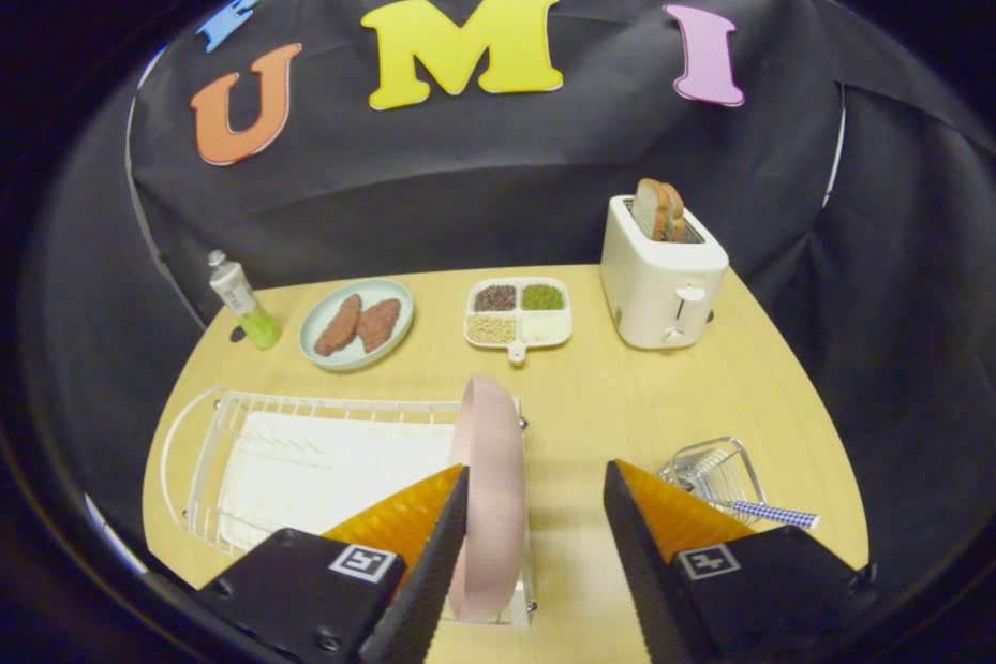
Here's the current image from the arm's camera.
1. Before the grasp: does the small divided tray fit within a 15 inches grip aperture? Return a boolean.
True
